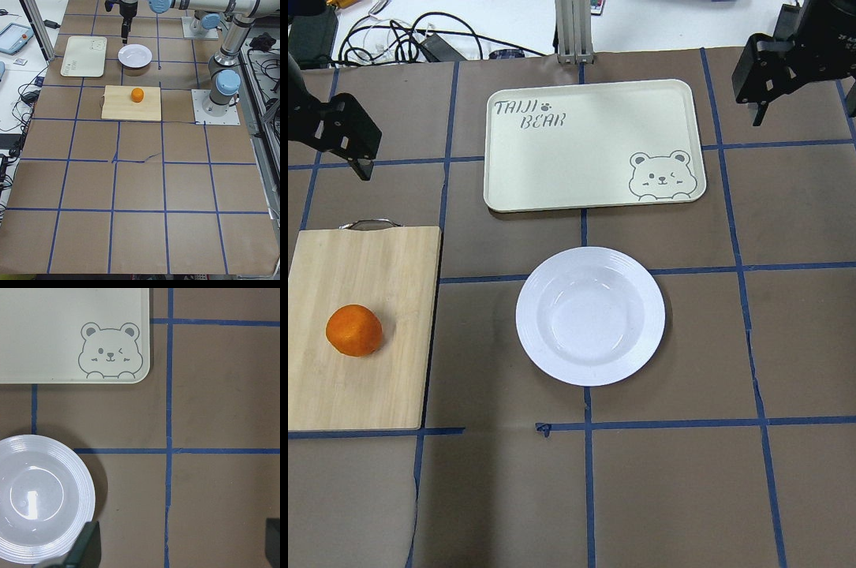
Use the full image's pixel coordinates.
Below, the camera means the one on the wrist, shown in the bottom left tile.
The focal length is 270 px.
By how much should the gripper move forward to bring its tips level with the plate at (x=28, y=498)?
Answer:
316 mm.
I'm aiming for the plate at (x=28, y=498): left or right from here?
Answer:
Left.
